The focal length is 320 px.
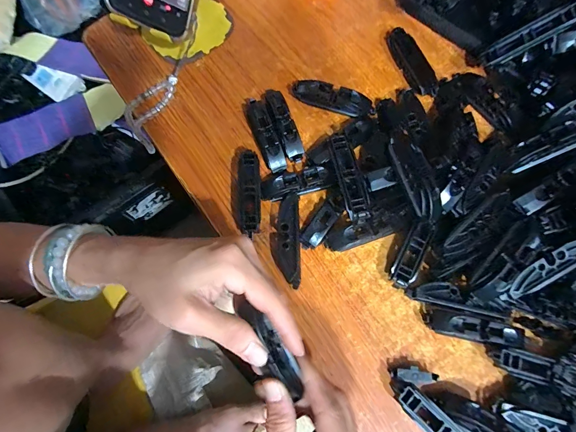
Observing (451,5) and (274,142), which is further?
(451,5)

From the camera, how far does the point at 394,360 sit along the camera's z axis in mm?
262

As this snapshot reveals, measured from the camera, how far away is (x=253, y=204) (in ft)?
0.921

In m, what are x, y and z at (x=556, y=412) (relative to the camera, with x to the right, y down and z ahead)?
(0.193, 0.142, 0.236)

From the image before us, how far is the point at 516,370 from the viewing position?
0.247m

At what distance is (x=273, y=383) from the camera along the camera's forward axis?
0.200 meters

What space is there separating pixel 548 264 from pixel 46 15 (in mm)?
1020

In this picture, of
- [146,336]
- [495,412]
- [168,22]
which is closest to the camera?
[495,412]

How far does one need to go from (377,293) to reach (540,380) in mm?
128

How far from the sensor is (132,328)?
0.414 m

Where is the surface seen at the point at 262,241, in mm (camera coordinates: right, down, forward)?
(-24, 23, 288)

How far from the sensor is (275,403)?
0.645ft

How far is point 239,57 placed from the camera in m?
0.349

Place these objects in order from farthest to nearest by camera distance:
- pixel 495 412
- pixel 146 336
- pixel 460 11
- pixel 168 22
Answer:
pixel 146 336 > pixel 460 11 > pixel 168 22 > pixel 495 412

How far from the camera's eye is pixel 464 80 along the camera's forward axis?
33.1cm

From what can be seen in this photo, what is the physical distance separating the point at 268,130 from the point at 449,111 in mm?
173

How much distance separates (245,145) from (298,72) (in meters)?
0.103

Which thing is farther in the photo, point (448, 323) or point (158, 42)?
point (158, 42)

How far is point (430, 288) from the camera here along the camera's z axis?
265 millimetres

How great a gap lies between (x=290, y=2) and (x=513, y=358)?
41.3 centimetres

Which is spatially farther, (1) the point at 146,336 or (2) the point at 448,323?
(1) the point at 146,336

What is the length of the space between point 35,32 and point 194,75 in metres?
0.690

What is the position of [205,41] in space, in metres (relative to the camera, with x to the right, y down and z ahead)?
(-0.092, -0.194, 0.359)
